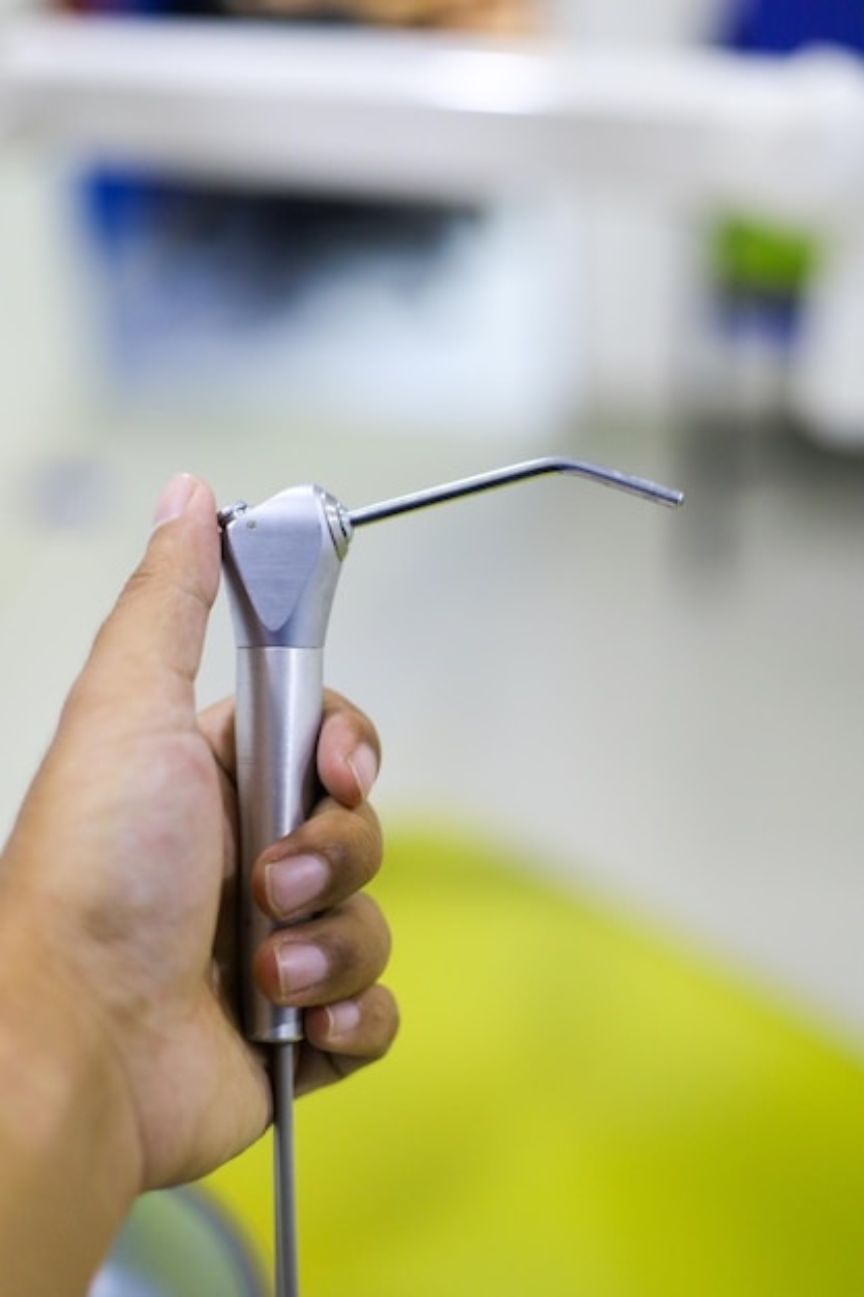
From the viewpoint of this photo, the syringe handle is 651 millimetres away.
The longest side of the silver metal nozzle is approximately 81 millimetres.
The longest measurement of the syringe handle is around 100 millimetres.
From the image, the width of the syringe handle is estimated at 19 millimetres.
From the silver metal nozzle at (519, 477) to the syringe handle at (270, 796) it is 105 millimetres.
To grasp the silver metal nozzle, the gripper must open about 4 millimetres.
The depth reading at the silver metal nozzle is 626 millimetres.
